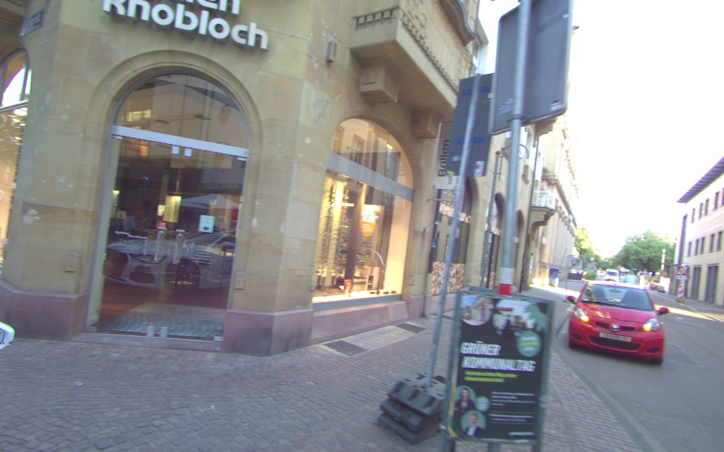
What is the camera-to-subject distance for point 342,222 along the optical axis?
6033 mm

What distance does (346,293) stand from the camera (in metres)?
6.39

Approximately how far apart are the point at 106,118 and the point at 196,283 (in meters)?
6.08

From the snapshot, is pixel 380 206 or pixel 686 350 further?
pixel 686 350

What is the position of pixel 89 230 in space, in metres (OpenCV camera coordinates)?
(-2.93, -0.06, 3.98)

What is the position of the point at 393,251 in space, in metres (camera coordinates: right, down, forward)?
(0.63, 0.31, 7.98)

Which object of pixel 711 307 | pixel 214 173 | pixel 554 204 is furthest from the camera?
pixel 711 307

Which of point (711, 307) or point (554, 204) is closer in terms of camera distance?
point (554, 204)

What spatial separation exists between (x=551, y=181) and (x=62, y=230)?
1089 inches

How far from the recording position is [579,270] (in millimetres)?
17601

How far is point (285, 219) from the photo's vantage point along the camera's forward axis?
439cm

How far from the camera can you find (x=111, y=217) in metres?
4.61

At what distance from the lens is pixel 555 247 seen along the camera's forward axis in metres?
29.7

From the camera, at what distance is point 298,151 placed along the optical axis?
14.5ft

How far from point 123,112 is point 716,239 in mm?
42905

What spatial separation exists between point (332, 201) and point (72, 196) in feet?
10.4

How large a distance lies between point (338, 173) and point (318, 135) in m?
0.86

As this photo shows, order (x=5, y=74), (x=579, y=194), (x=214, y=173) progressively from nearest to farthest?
(x=5, y=74) < (x=214, y=173) < (x=579, y=194)

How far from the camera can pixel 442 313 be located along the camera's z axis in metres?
9.05

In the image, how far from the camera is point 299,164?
4470mm

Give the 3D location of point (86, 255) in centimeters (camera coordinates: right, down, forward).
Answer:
(-297, 20, 400)

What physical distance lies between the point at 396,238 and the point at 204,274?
4936mm

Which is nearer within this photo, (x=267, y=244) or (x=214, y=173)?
(x=267, y=244)
